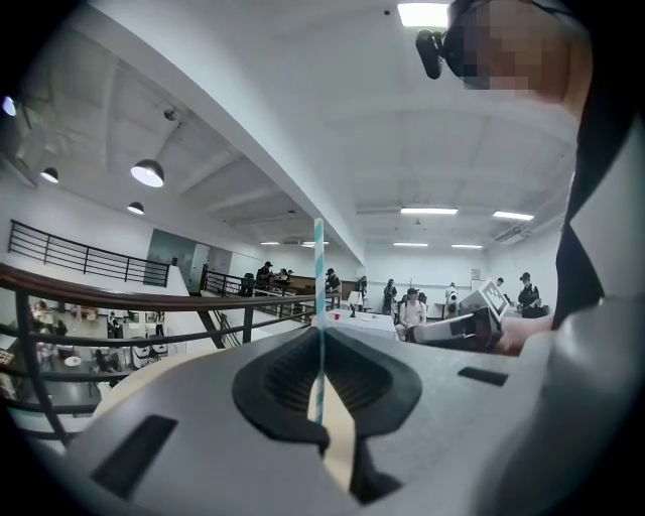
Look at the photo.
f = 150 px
### How far is pixel [213, 170] from me, looking through this camera in meters?
Around 3.35 m.

### depth check: pixel [364, 208] vs pixel [413, 260], which is farther
Pixel [413, 260].

### Please estimate how far pixel [320, 209] lies from pixel [216, 138]. Give it in meters.
Around 2.84 m.

### How much distance separates the camera from pixel [320, 209] in meters?
Around 2.15 m.

### How much farther than pixel [216, 138] is pixel [435, 251] from the camera in meters?
Around 3.38 m.

### How far back from the lens is pixel [277, 258] in meters?
Around 7.20 m.

### Based on this photo, what's the distance between pixel [277, 258] and pixel [413, 260] in meters?
Around 6.22 m.

### What's the straight distance from pixel [213, 170] over to pixel [364, 208] in meters?
Around 4.57 m.

